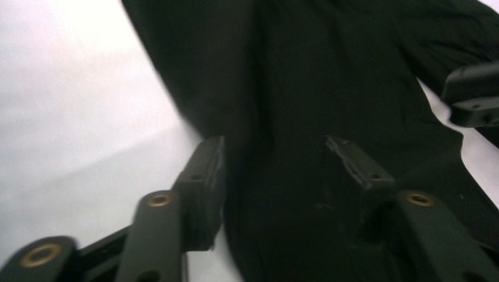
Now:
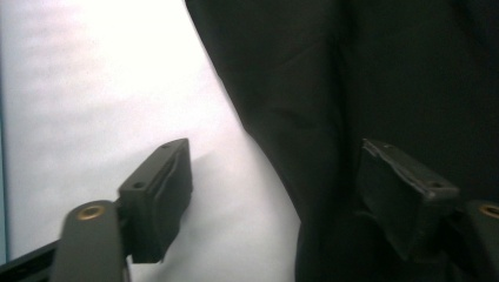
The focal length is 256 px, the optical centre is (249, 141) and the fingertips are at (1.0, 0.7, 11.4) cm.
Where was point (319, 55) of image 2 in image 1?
[237, 58]
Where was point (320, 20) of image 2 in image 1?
[238, 30]
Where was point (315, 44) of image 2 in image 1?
[236, 49]
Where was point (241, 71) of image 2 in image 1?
[176, 66]
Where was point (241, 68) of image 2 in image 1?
[176, 64]
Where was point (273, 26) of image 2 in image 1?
[201, 31]
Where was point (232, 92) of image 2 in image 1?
[168, 83]
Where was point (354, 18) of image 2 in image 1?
[264, 30]
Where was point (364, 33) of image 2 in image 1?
[270, 43]
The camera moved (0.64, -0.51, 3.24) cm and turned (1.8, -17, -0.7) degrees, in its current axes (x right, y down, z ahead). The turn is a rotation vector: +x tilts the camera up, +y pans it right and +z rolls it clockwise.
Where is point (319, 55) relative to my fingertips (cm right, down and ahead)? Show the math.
In image 1: (237, 58)
Lens distortion: small
Without the rotation = (237, 58) rotated by (-1.8, 17, 0.7) degrees = (315, 65)
Shift in y = 65 - 55 = 10 px
Pixels from centre = 65 - 141 = -76 px
Depth = (focal length * move down - pixels from centre * move ahead) / shift = (256 * (-0.51) - (-76) * 3.24) / 10 = (-130.56 - (-246.24)) / 10 = 115.68 / 10 = 11.6 cm
Right of the camera = (x - centre x) * depth / focal length = (319 - 249) * 11.6 / 256 = 3.2 cm
Down from the camera = (y - centre y) * depth / focal length = (55 - 141) * 11.6 / 256 = -3.9 cm
Offset = (right, down, depth) - fingertips = (3.2, -3.9, 11.6) - (1.0, 0.7, 11.4) = (2.2, -4.6, 0.2) cm
Between the fingers? no
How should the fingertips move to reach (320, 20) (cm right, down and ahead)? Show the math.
In image 1: (238, 30)
Lens distortion: small
Without the rotation = (238, 30) rotated by (-1.8, 17, 0.7) degrees = (316, 36)
Shift in y = 36 - 20 = 16 px
Pixels from centre = 36 - 141 = -105 px
Depth = (focal length * move down - pixels from centre * move ahead) / shift = (256 * (-0.51) - (-105) * 3.24) / 16 = (-130.56 - (-340.2)) / 16 = 209.64 / 16 = 13.1 cm
Right of the camera = (x - centre x) * depth / focal length = (320 - 249) * 13.1 / 256 = 3.6 cm
Down from the camera = (y - centre y) * depth / focal length = (20 - 141) * 13.1 / 256 = -6.2 cm
Offset = (right, down, depth) - fingertips = (3.6, -6.2, 13.1) - (1.0, 0.7, 11.4) = (2.6, -6.9, 1.7) cm
Between the fingers? no
